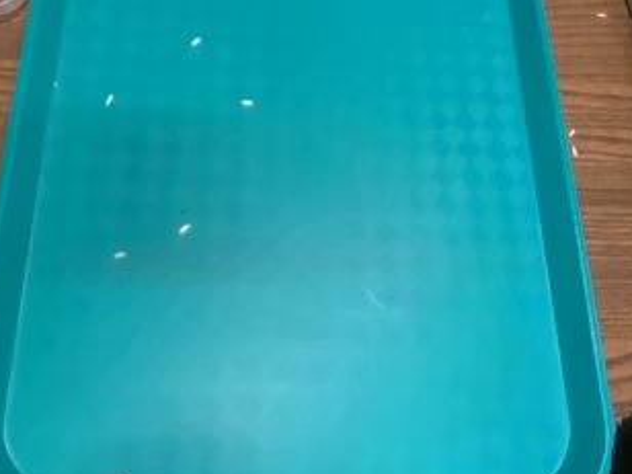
farther of pixel (366, 304) and pixel (589, 19): pixel (589, 19)
camera depth of pixel (13, 117) (inches): 12.9
depth of pixel (423, 204) (inches): 14.5
pixel (351, 134)-pixel (44, 376) closer to camera: pixel (44, 376)
lens-to-pixel (292, 427) distance (inches): 12.5
